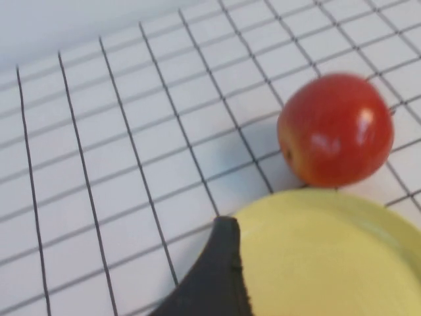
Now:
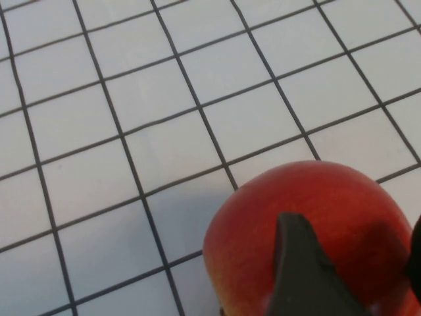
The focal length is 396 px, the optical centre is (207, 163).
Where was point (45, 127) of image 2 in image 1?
[178, 96]
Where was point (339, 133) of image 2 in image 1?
hidden
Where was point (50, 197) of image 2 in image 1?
[184, 130]
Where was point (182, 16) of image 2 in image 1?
[254, 35]
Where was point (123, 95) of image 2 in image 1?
[222, 77]
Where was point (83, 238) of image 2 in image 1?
[204, 149]
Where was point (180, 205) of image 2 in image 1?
[260, 130]
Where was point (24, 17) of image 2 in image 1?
[159, 42]
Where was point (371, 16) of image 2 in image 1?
[369, 28]
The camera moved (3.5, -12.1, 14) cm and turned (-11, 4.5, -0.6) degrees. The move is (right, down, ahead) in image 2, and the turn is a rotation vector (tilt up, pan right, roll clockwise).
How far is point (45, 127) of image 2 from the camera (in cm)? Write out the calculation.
In image 1: (178, 96)
Lens distortion: small
Corrected for the turn = (178, 96) rotated by (11, -4.5, 0.6) degrees = (145, 13)
Disparity in y = 13 - 127 = -114 px
Pixels from centre = 13 - 163 = -150 px
Depth = (focal length × move down - pixels from centre × move ahead) / disparity = (396 × (-12.1) - (-150) × 14) / (-114) = (-4791.6 - (-2100)) / (-114) = -2691.6 / (-114) = 23.6 cm
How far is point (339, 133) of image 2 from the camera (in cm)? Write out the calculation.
In image 1: hidden, so can't triangulate
Estimated depth ≈ 21.7 cm
